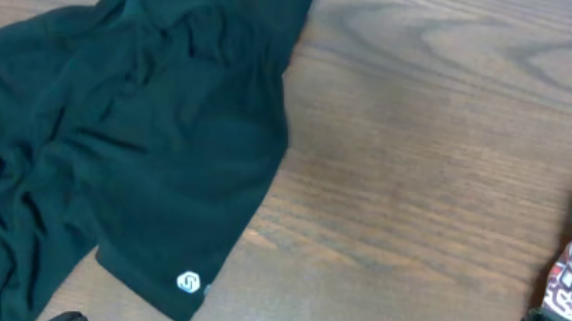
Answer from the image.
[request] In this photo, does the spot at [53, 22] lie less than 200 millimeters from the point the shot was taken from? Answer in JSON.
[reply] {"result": false}
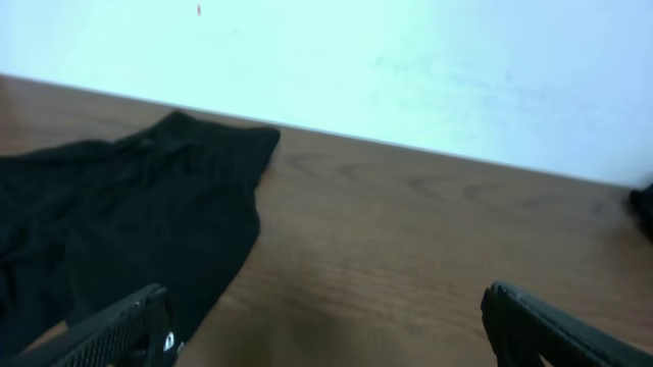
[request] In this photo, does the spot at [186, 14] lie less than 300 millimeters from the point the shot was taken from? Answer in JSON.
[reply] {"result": false}
